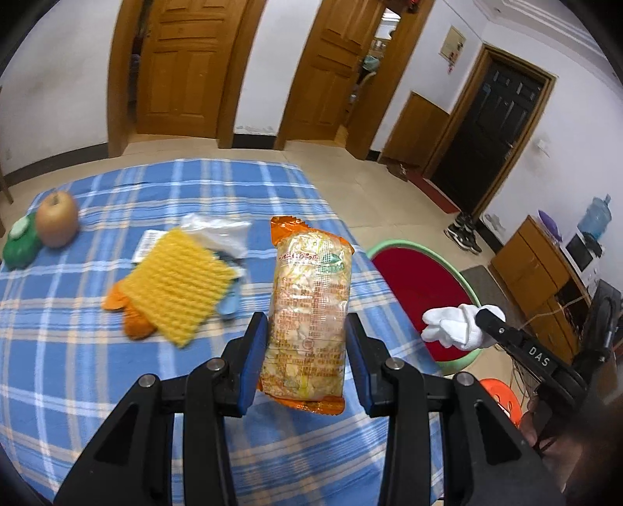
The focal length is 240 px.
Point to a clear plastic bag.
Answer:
(218, 231)

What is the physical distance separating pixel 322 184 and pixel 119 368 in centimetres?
163.3

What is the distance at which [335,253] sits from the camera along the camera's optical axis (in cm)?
12.4

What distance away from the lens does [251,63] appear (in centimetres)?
118.7

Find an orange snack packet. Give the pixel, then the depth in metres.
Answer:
(310, 311), 0.110 metres

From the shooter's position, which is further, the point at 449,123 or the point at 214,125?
the point at 449,123

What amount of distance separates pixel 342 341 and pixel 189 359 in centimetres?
13.5

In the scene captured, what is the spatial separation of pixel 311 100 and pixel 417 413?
7.708ft

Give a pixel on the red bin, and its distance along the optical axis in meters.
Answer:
(413, 280), 0.450 meters

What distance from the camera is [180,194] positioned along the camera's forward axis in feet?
0.98

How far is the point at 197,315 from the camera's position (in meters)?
0.18

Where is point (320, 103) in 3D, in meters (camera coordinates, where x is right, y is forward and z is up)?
(0.109, 1.953, 1.476)

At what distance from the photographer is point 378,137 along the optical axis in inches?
83.47

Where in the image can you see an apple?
[57,219]

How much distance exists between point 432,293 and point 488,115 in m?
2.72

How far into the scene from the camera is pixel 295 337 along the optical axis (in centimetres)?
10.6

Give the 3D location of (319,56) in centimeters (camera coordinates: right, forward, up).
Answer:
(9.0, 149.3, 169.5)

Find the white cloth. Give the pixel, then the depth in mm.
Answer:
(452,325), 188 mm

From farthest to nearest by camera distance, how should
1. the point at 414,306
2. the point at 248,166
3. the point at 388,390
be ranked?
the point at 414,306 > the point at 248,166 > the point at 388,390

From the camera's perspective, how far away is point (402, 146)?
2.26m

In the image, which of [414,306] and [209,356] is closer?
[209,356]

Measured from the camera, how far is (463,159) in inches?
85.75

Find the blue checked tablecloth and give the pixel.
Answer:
[78,350]
